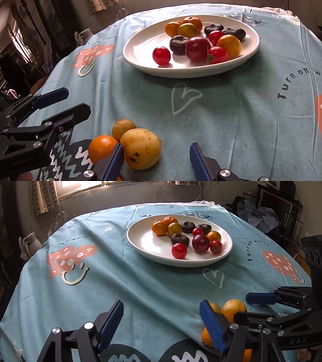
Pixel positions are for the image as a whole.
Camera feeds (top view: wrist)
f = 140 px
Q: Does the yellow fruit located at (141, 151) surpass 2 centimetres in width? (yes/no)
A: Yes
